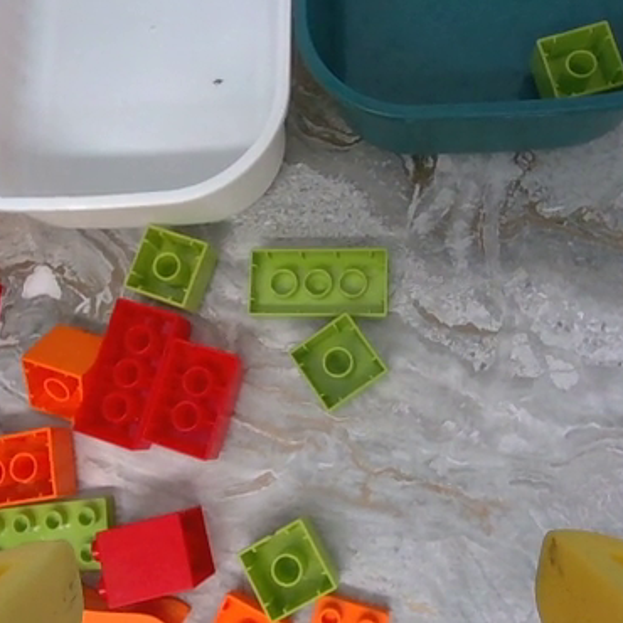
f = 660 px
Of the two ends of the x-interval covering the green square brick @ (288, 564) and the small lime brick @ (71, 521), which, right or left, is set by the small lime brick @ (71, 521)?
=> left
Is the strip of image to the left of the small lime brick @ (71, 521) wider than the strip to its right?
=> no
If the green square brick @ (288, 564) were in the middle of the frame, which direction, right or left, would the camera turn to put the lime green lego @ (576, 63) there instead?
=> right
